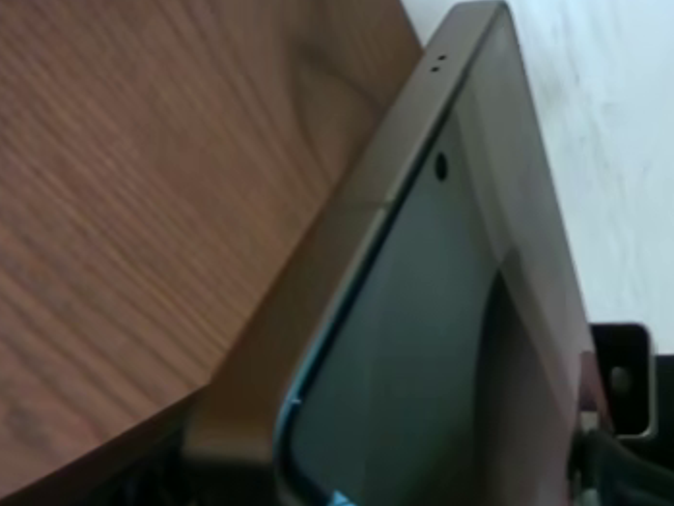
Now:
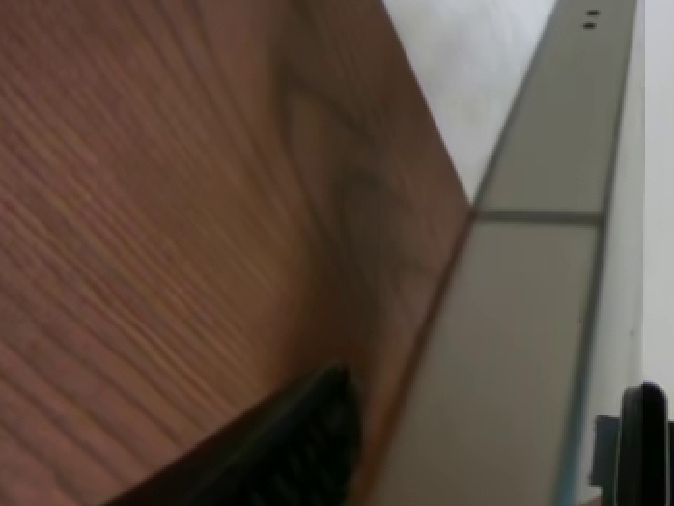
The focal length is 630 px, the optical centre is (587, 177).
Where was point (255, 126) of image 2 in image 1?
[268, 96]
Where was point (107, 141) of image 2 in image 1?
[126, 110]
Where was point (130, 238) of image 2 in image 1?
[151, 203]
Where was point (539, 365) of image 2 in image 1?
moved
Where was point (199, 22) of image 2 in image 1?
out of view
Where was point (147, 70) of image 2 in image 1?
[161, 41]
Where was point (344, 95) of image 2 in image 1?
[353, 66]
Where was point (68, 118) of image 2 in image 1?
[88, 87]
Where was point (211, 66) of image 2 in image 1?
[223, 37]
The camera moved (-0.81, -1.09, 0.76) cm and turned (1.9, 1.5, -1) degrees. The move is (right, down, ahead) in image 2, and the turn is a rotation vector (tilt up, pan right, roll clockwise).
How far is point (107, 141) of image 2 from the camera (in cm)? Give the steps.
In image 1: (126, 110)
Lens distortion: too large to triangulate
Depth ≈ 31.1 cm
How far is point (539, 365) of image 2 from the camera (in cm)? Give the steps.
In image 1: it moved, so can't triangulate
Depth ≈ 8.6 cm
